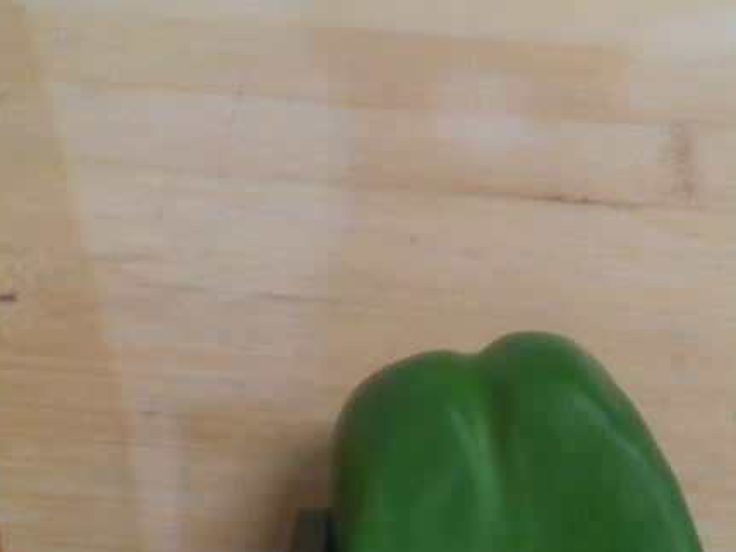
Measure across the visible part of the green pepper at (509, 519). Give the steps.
Real span: about 5.8 cm
Endpoints: (336, 537), (684, 502)
Span in pixels = sqrt((684 - 336)^2 + (537 - 502)^2) = 350 px
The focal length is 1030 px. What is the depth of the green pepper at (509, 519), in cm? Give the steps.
Depth = focal length * real span / span in pixels = 1030 * 5.8 / 350 = 17.1 cm
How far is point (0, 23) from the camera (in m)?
0.28
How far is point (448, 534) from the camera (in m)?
0.17
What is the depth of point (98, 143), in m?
0.26
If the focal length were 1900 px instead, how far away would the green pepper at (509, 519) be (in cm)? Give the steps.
Depth = focal length * real span / span in pixels = 1900 * 5.8 / 350 = 31.5 cm
